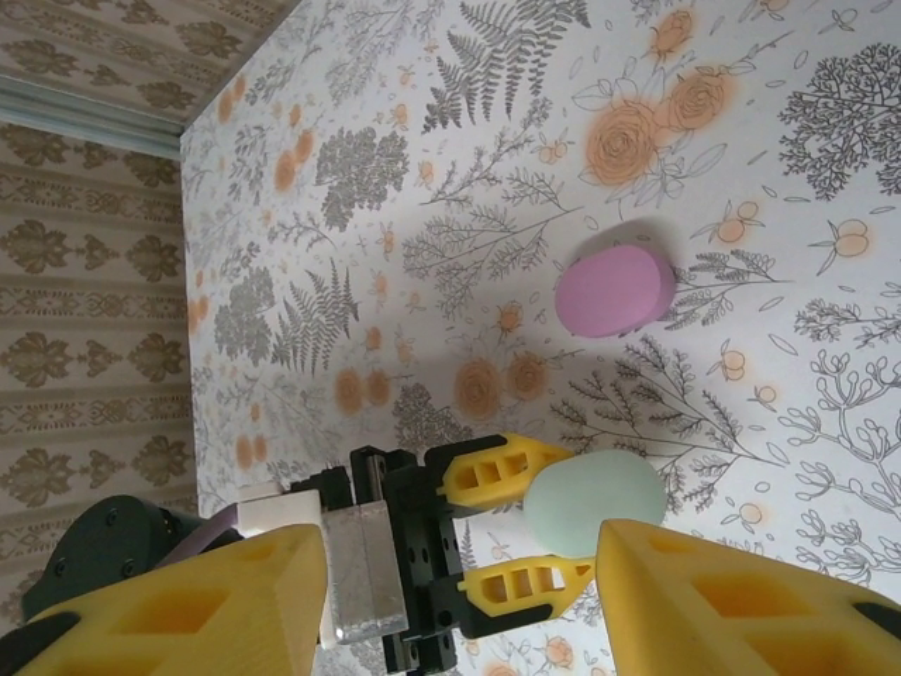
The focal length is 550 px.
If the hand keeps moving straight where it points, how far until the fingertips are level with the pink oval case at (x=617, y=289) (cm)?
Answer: 18.2 cm
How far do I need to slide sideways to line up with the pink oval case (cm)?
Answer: 7.9 cm to the right
